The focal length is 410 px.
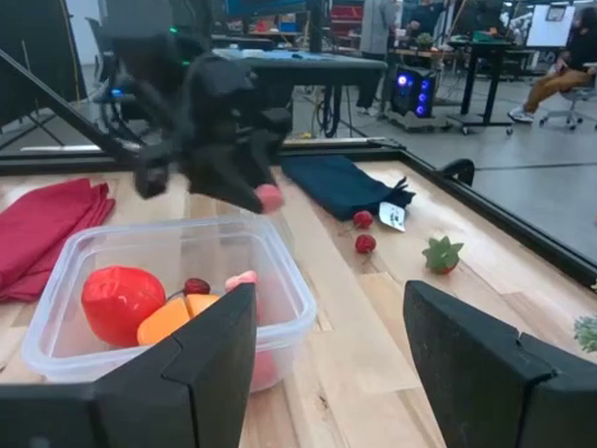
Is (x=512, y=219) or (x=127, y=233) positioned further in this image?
(x=512, y=219)

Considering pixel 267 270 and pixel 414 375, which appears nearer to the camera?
pixel 414 375

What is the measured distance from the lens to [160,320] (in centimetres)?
29.0

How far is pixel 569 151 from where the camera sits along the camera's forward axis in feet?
12.76

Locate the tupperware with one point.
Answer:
(167, 304)

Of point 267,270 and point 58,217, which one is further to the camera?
point 58,217

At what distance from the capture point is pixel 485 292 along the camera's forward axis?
403mm

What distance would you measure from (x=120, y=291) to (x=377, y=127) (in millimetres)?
4132

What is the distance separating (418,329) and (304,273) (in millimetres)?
331

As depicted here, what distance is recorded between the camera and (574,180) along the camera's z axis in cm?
318.4

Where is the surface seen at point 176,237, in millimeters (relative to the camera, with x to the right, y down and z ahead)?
(-108, 12, 362)

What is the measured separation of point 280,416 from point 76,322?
160 millimetres

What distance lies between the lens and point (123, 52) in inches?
14.51

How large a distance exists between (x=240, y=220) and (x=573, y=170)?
3.85 meters

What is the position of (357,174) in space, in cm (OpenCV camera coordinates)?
(9.3, -7.9, 65.6)

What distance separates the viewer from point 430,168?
70.2 cm

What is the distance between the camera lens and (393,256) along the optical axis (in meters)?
0.46

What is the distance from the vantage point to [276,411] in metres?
0.27
